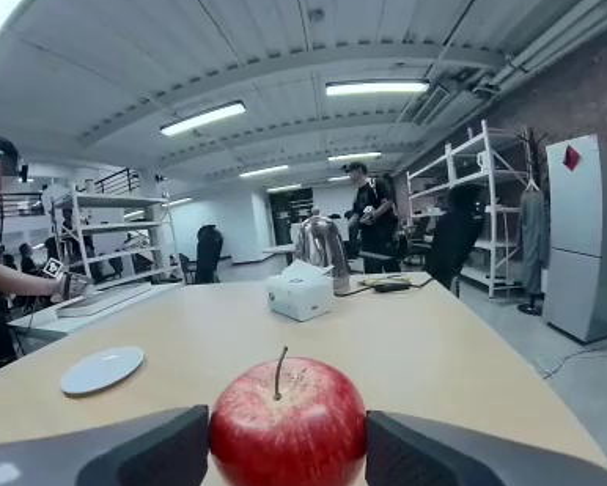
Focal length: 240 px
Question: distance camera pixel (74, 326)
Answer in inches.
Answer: 20.6 in or so.

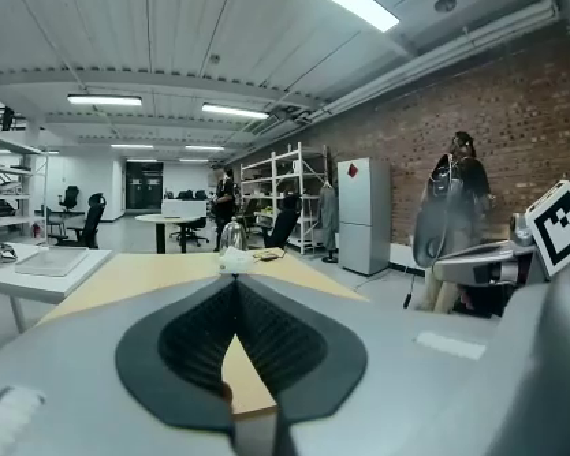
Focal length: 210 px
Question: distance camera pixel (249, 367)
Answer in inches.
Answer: 16.3 in or so.

